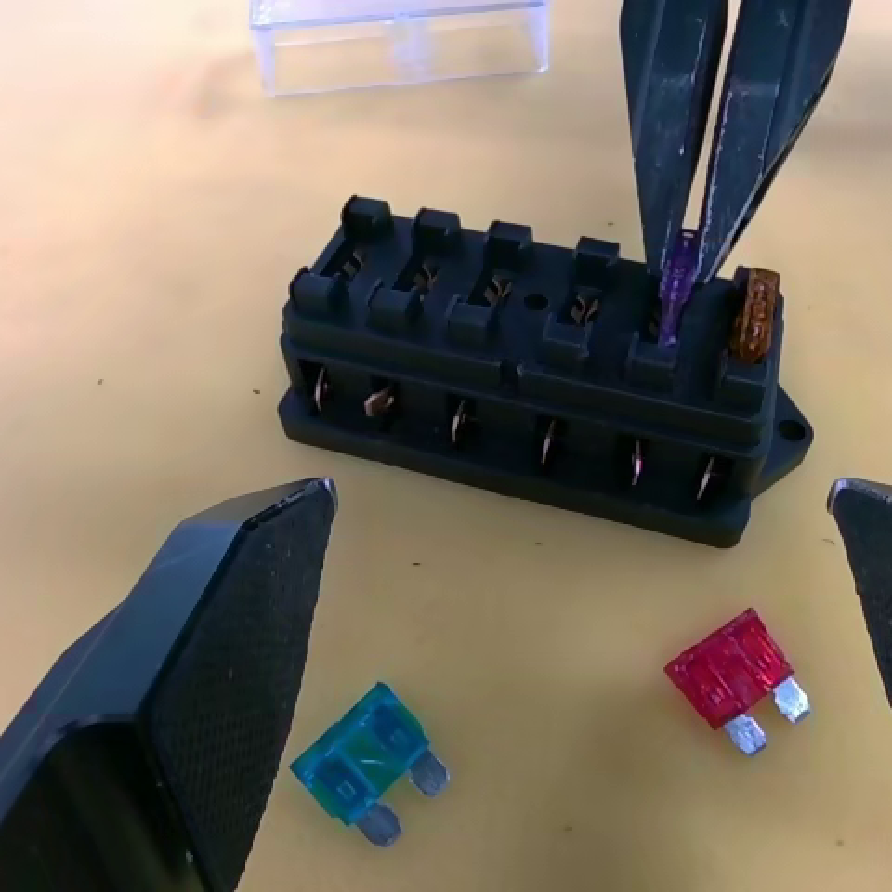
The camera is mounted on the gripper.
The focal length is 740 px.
Input: Would a 11 centimetres slot accommodate the black fuse box at pixel (495, 361) widthwise? Yes or no?
Output: Yes.
Input: Q: distance between the teal fuse at pixel (374, 744) and the purple fuse at pixel (675, 287)?
Output: 9.1 centimetres.
Input: What is the longest measurement of the black fuse box at pixel (495, 361)?
Output: 10.7 centimetres.
